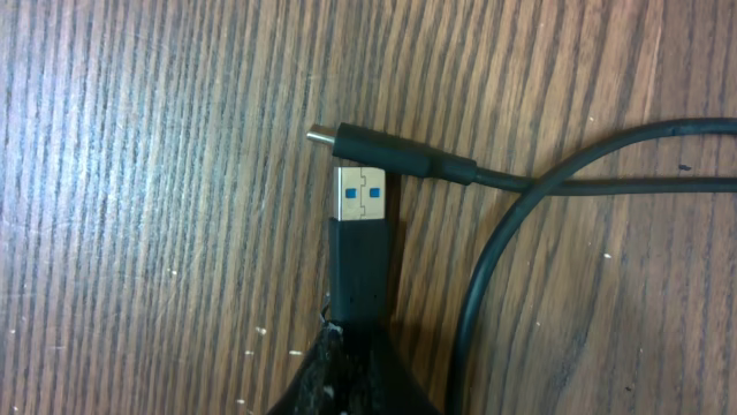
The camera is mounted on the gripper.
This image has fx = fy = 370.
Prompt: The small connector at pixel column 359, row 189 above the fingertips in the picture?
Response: Yes.

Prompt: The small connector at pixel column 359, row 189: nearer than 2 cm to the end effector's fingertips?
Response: No.

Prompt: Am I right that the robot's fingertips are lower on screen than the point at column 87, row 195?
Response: Yes.

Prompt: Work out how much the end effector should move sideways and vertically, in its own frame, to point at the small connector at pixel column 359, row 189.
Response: 0.1 cm left, 3.7 cm up.

